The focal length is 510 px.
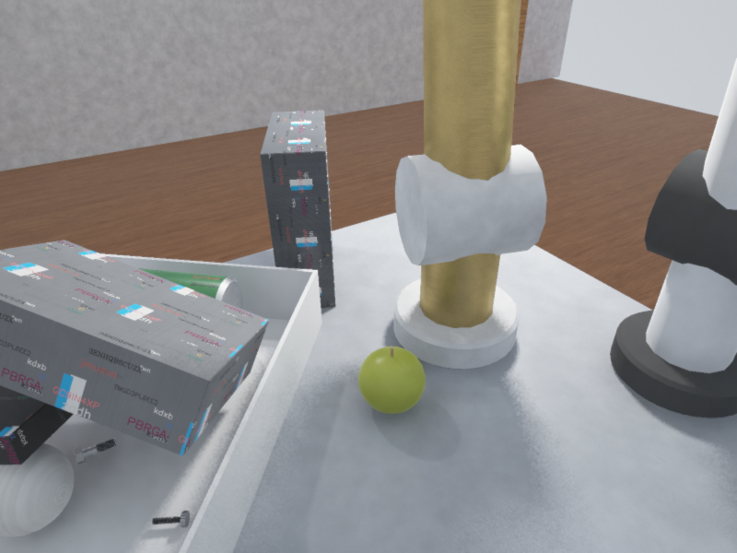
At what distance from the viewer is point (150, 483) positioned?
42.9 cm

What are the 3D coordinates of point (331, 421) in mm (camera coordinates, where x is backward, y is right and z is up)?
(-485, -36, -138)

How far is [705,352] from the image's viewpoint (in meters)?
0.471

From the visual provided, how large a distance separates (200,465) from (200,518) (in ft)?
0.408

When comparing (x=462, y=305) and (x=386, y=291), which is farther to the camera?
(x=386, y=291)

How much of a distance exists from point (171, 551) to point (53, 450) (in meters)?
0.122

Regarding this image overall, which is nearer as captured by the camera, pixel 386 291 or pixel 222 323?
pixel 222 323

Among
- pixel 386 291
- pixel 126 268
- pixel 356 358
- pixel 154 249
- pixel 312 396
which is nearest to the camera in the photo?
pixel 126 268

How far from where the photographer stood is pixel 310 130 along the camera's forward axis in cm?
59.0

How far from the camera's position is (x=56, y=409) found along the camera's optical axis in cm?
39.8

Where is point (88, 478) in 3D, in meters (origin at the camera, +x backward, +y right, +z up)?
(-0.434, -0.238, -0.172)

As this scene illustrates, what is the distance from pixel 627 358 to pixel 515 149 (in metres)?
0.235

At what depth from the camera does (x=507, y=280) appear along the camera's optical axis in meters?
0.682

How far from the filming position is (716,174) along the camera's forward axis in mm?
403

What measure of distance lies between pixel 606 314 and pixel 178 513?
1.665 ft

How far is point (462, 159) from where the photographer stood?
454mm

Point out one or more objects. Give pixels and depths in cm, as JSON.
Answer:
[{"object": "box", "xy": [299, 195], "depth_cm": 55.4}, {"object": "bolt", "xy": [92, 450], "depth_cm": 44.8}]

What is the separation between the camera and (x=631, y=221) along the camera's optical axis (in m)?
2.583
